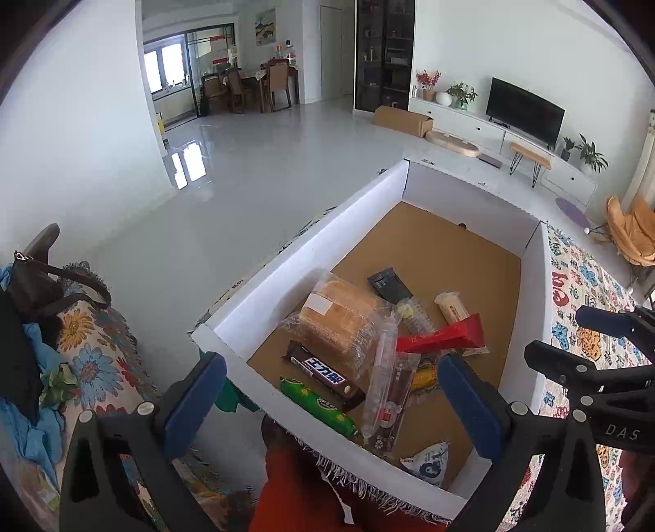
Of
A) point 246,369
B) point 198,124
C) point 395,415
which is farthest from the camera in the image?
point 198,124

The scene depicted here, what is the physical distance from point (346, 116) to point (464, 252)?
3195 millimetres

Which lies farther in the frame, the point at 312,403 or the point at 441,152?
the point at 441,152

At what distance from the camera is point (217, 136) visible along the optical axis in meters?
2.516

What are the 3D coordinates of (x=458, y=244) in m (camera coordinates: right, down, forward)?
(0.237, -0.069, 0.424)

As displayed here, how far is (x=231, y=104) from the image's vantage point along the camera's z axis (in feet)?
10.758

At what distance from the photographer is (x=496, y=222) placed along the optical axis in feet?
1.318

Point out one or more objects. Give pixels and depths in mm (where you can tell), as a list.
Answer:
- white cardboard box [287,262]: 268 mm
- dark chocolate bar [324,375]: 263 mm
- dark handbag [37,287]

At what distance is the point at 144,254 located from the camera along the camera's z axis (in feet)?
3.890

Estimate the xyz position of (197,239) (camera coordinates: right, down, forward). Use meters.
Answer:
(-0.745, -0.238, 1.257)

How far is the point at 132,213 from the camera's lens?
1.290 meters

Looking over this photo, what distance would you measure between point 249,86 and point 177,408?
14.337ft

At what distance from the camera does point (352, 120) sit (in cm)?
266.0

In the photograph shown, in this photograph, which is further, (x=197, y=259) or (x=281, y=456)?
(x=197, y=259)

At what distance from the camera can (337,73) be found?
3.226 m

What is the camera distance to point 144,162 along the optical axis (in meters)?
1.185

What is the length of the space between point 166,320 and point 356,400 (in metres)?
1.009

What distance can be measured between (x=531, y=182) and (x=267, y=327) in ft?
9.298
